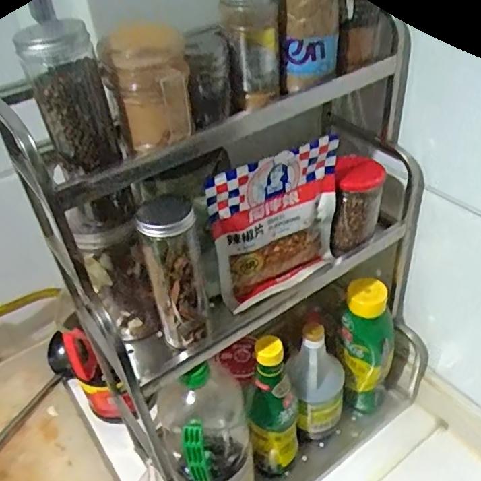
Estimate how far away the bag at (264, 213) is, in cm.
54.3
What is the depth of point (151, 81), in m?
0.38
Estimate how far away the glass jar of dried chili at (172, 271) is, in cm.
49.5
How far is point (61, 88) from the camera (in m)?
0.38
